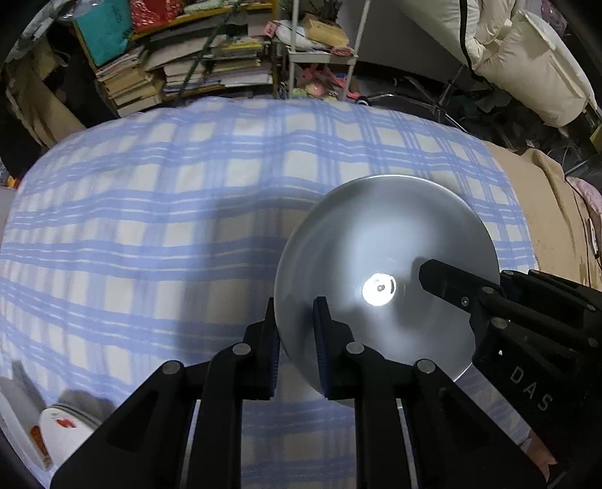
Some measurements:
Need depth of the point at [223, 81] from the camera. Somewhere near 677 mm.
depth from camera for the point at [319, 423] I'd estimate 129 mm.
How far into the scene is the point at [232, 167], counting from the camera? Looks like 188 mm.
What's the range from the camera to the point at [408, 111]? 828 mm or so.
Depth comparison between the point at [457, 81] and the point at [231, 214]: which is farther? The point at [457, 81] sits farther back.
Give me the depth of the point at [170, 351]. Around 132 mm.
Checking: how far is the point at [232, 167] from the point at [408, 111]? It comes to 996 mm.
